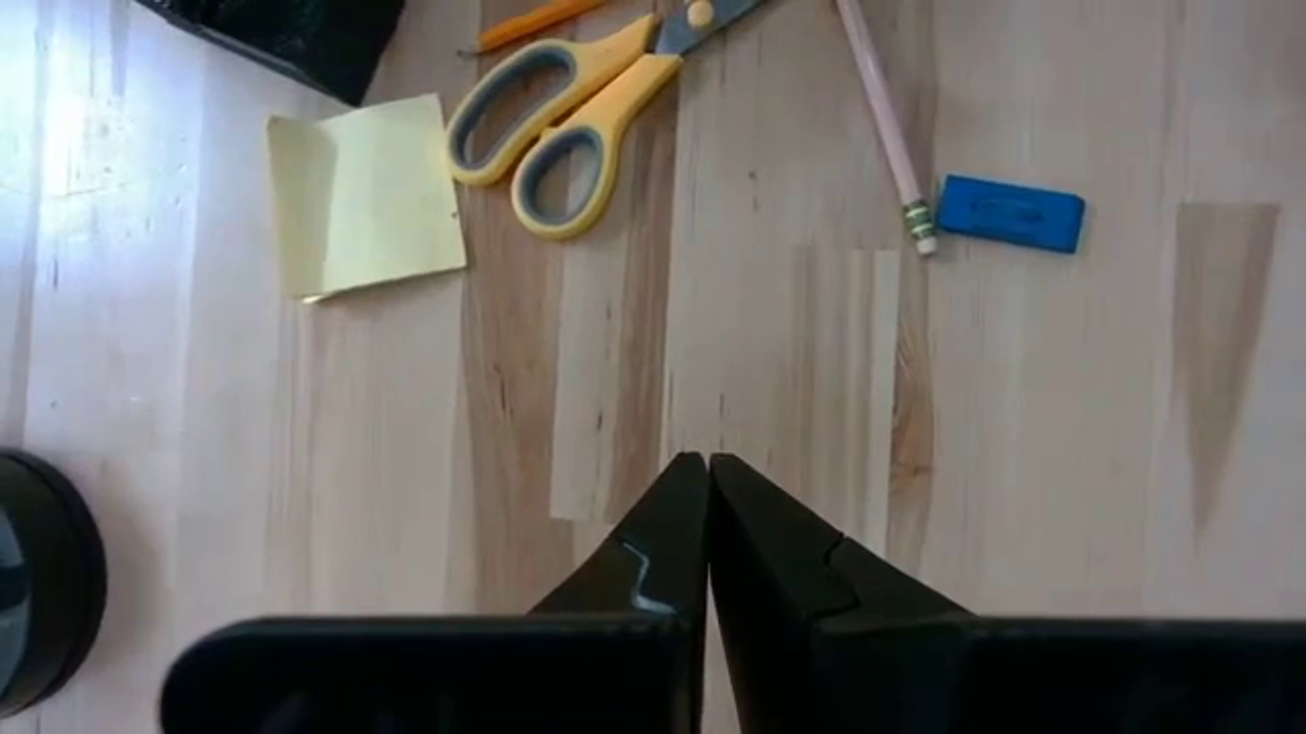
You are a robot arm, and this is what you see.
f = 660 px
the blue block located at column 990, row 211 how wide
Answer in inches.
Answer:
0.8 inches
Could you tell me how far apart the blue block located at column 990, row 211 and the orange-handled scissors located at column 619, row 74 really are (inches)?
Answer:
6.0 inches
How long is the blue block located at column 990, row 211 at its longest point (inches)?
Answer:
1.9 inches
